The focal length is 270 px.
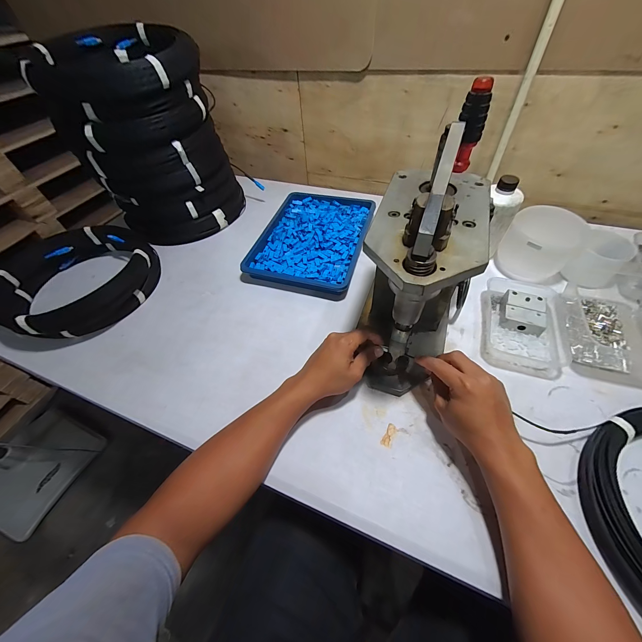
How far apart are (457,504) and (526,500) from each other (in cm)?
8.4

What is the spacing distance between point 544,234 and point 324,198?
0.496 meters

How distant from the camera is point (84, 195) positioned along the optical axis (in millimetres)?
1225

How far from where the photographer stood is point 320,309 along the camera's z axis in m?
0.557

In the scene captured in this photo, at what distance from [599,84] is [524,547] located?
33.17 inches

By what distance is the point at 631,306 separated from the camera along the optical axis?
49.2cm

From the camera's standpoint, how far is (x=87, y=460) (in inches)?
40.99

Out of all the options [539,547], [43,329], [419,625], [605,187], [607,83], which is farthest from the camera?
[605,187]

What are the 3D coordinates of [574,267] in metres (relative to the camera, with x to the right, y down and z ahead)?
(0.481, -0.102, 0.522)

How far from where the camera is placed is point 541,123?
63.5cm

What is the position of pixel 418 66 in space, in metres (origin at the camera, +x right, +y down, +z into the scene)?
(0.223, -0.585, 0.631)

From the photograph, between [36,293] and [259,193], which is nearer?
[36,293]

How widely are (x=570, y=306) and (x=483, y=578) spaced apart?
17.77 inches

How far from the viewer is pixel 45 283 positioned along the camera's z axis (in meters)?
0.618

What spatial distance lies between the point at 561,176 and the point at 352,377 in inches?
30.60

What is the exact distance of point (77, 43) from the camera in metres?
0.550

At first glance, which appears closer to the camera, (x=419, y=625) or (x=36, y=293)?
(x=419, y=625)

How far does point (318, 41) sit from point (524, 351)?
835 mm

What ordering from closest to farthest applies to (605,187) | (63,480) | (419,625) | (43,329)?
(419,625) → (43,329) → (605,187) → (63,480)

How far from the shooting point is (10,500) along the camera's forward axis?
37.07 inches

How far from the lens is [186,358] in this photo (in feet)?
1.645

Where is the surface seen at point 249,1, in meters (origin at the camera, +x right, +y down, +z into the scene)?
(-0.171, -0.764, 0.657)
